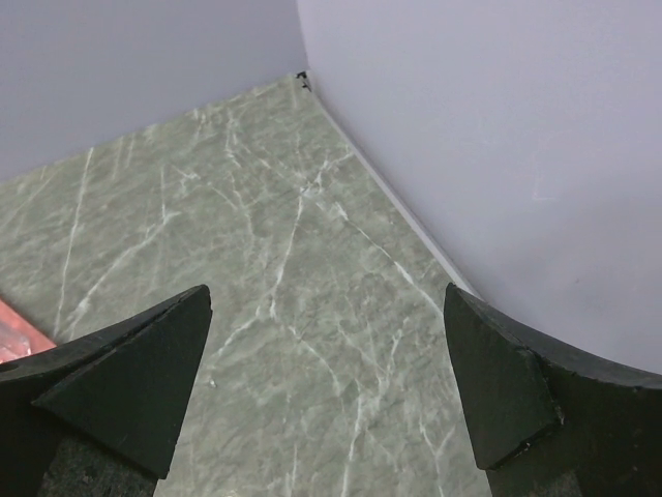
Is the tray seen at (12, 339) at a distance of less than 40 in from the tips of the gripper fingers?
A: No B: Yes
B

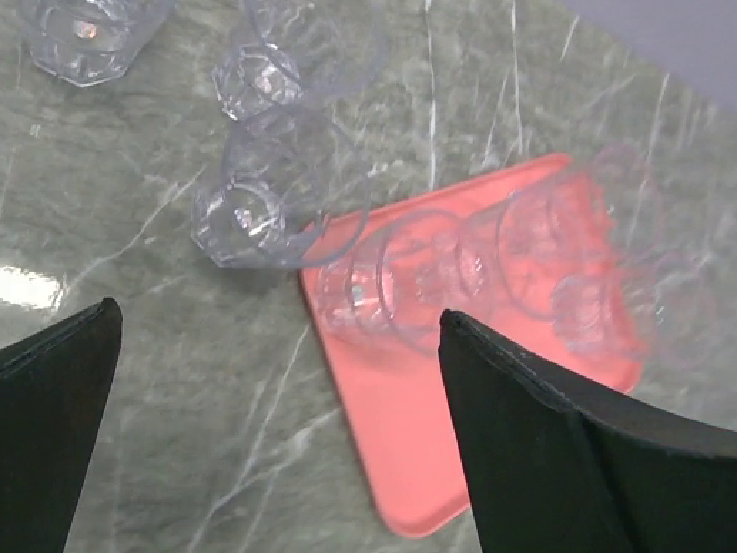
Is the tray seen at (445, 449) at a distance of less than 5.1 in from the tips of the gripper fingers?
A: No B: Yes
A

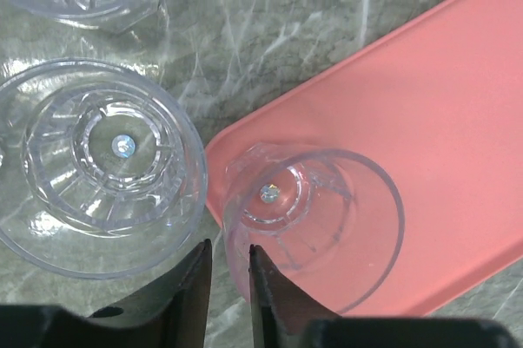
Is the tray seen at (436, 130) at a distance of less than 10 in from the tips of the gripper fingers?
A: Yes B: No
A

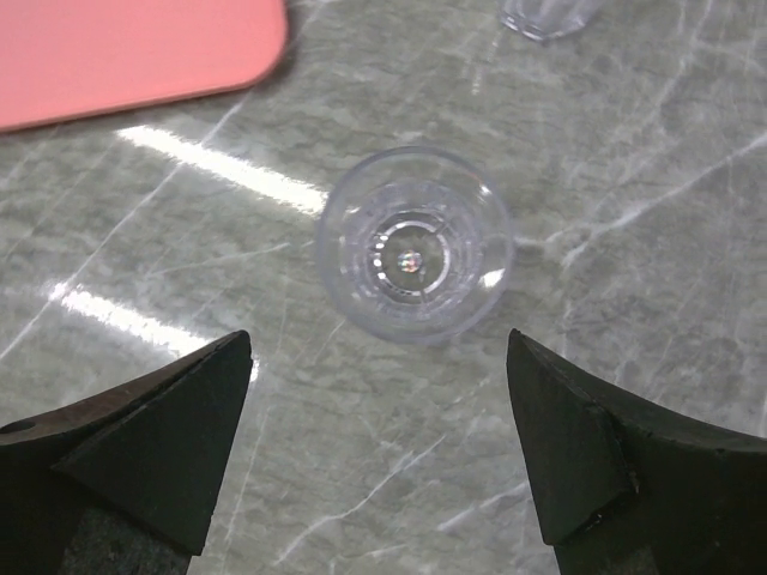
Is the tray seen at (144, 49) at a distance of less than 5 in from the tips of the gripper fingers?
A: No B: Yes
A

